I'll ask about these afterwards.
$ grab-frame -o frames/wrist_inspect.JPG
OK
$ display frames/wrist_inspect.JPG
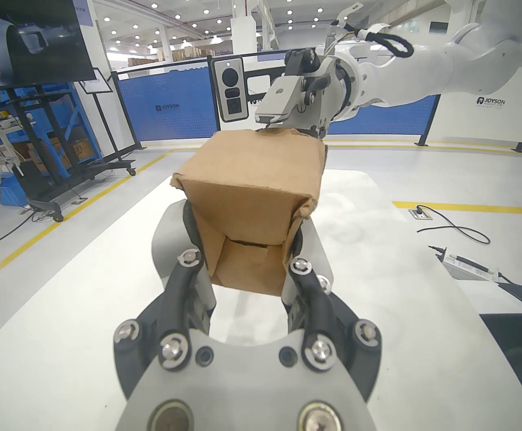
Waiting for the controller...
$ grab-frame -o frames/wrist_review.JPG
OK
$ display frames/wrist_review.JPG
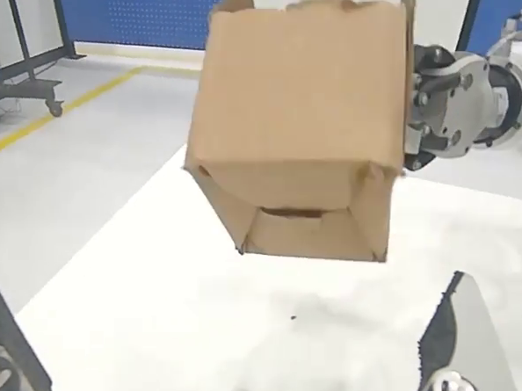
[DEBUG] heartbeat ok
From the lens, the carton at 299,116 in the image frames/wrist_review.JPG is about 15.0 cm away.
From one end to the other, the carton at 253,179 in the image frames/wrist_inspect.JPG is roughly 11.2 cm.
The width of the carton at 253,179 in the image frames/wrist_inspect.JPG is 6.9 cm.
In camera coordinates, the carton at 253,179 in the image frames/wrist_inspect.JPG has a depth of 10.1 cm.
